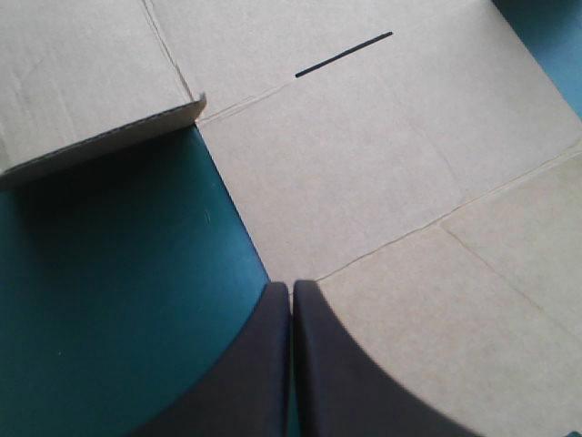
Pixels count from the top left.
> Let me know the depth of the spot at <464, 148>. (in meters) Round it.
0.23 meters
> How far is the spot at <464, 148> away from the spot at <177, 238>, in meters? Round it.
0.15 meters
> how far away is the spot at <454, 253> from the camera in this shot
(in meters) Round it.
0.21 meters
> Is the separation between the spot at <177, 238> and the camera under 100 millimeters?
nope
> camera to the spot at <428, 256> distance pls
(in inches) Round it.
8 inches
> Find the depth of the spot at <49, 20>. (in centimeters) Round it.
26 centimeters
